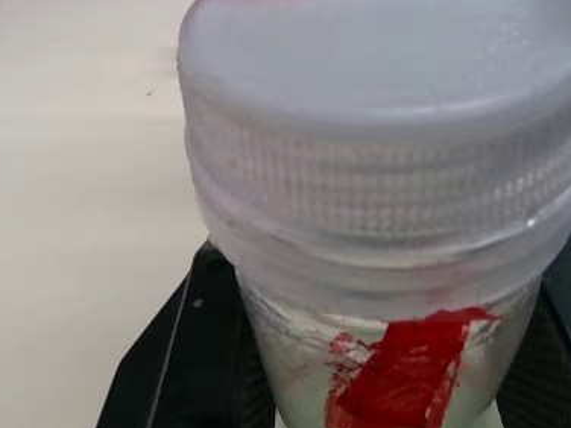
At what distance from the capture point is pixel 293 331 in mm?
62

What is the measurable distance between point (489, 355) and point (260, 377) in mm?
25

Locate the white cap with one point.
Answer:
(392, 78)

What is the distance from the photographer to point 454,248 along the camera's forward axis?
53mm

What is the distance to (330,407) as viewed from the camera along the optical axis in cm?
6.6

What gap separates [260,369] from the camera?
6.9 centimetres

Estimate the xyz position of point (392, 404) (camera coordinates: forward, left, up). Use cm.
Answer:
(6.3, -1.1, -1.9)

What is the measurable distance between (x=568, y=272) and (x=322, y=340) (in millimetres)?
29

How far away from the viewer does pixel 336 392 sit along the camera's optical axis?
64 mm

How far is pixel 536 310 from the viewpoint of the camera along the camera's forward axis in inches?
2.49

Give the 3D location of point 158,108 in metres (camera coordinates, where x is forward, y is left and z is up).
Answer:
(0.401, 0.085, 0.071)

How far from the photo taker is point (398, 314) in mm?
56

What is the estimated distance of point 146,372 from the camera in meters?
0.062
